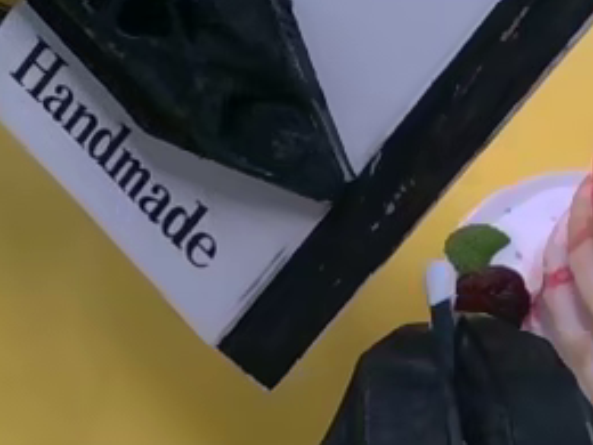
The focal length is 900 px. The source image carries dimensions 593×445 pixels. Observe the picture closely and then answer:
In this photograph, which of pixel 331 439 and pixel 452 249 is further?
pixel 452 249

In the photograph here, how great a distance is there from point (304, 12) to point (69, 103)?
0.042m

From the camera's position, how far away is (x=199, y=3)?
12.7 centimetres

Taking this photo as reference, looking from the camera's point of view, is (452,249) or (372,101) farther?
(452,249)

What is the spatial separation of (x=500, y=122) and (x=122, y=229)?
0.061 m

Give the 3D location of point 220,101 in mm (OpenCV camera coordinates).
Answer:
(-10, -17, 129)

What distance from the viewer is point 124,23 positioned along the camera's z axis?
0.132 metres

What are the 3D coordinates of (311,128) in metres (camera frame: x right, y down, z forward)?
(0.002, -0.013, 0.127)

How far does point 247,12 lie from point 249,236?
0.032 metres

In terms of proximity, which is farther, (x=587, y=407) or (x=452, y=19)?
(x=452, y=19)

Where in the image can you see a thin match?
(443,293)

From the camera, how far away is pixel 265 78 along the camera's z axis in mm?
127

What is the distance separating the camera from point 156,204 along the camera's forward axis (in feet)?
0.461

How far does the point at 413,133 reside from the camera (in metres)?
0.126

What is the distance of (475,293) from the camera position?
0.710 feet

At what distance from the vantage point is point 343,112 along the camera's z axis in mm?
128

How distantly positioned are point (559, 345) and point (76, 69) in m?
0.124

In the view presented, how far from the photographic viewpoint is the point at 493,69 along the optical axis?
0.122 metres
